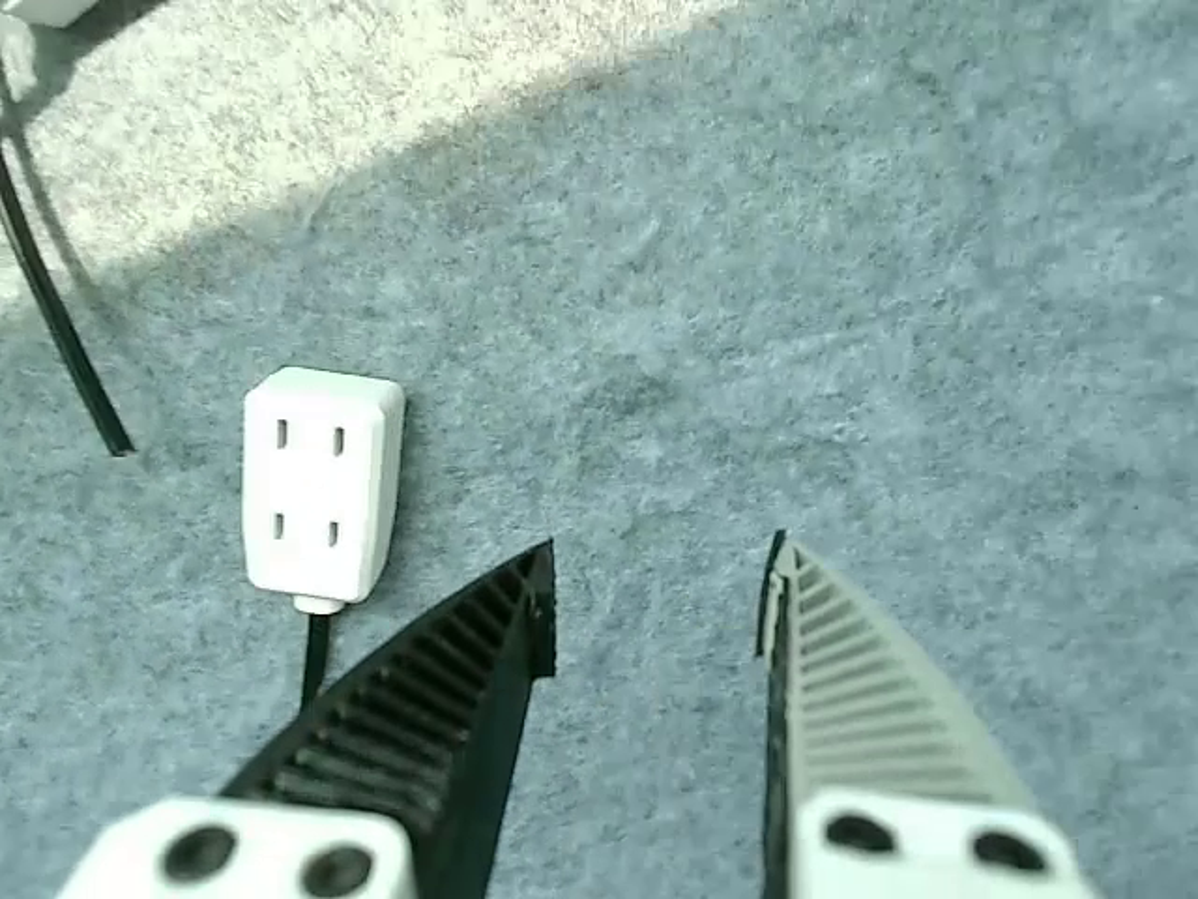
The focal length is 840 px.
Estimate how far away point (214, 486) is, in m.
0.206
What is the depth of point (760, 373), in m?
0.197
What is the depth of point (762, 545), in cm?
20.8
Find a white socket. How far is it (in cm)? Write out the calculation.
Pixel: (322, 484)
Edge pixels: (241, 485), (396, 497)
Size in the image = √((396 − 241)² + (497 − 485)²) = 155 px
True size ≈ 3.3 cm
Depth = focal length × true size / size in the image = 840 × 3.3 / 155 = 17.9 cm
